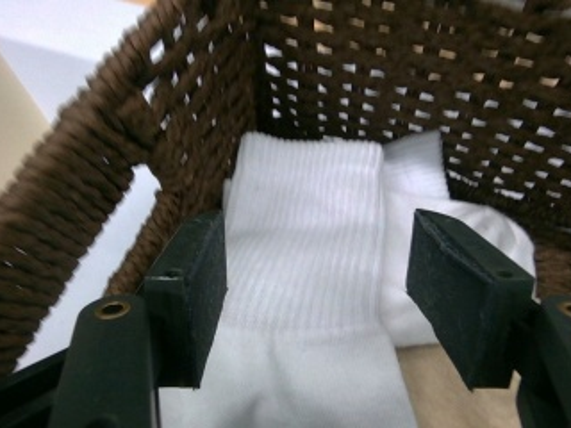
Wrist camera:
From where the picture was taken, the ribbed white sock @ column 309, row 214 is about 0.17 metres away.
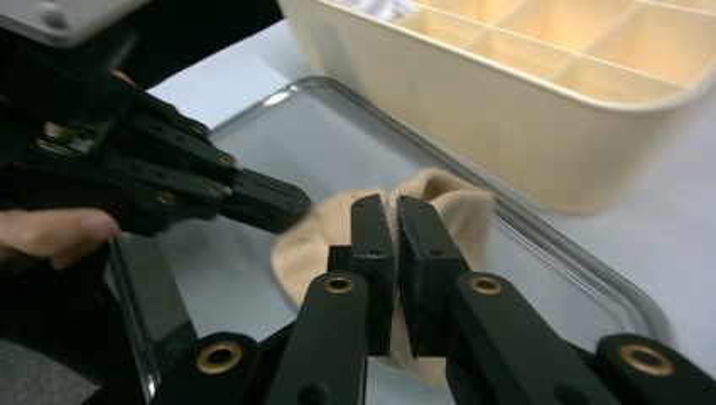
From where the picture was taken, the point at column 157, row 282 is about 0.22 metres away.
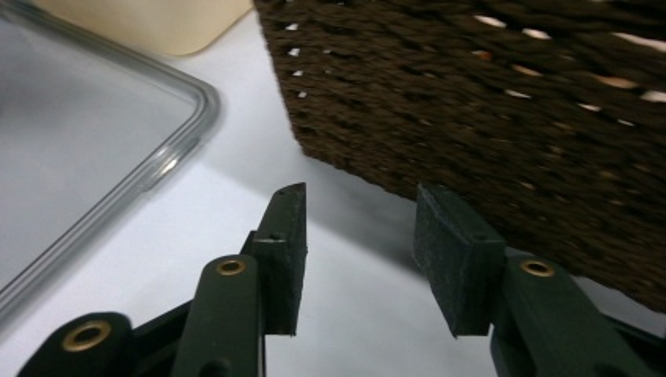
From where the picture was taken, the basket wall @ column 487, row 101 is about 0.10 metres away.
